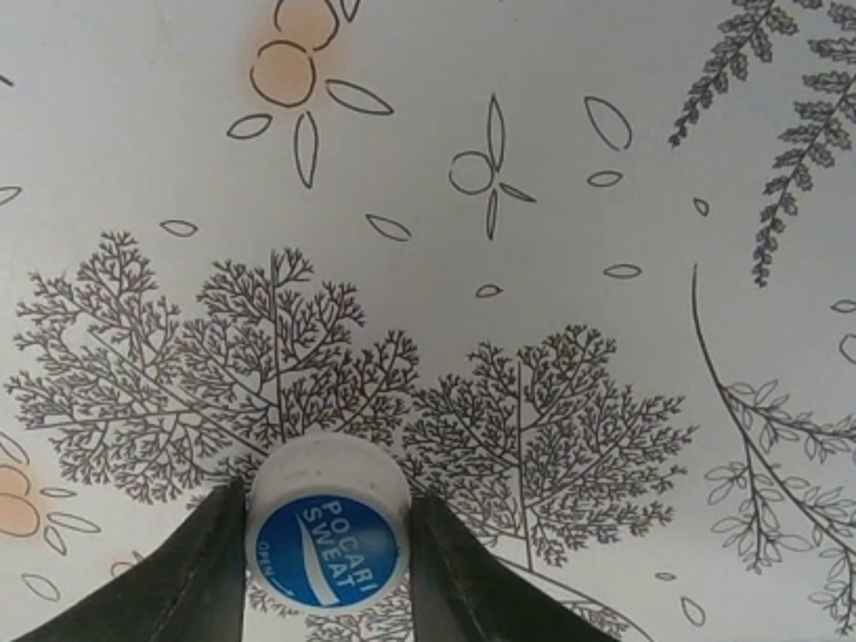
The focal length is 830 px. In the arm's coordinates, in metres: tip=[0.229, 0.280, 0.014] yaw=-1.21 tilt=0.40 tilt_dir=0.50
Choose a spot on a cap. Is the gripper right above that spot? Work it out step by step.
Cap: pixel (324, 529)
Spot straight below the gripper: (330, 507)
Offset right in the image ~ -0.001 m
Offset up in the image ~ 0.003 m
Image right, in the arm's axes = (cos(yaw), sin(yaw)) = (cos(-1.21), sin(-1.21)) = (0.353, -0.936)
Image up, in the arm's axes = (-sin(yaw), cos(yaw)) = (0.936, 0.353)
Move = offset right * image right + offset up * image up = -0.001 * (0.353, -0.936) + 0.003 * (0.936, 0.353) = (0.002, 0.002) m
Goal = tip + move = (0.229, 0.280) + (0.002, 0.002) = (0.231, 0.282) m
Distance to move = sqrt(0.002**2 + 0.002**2) = 0.003 m
Lined up (within 0.02 m)? 0.003 < 0.02, so yes
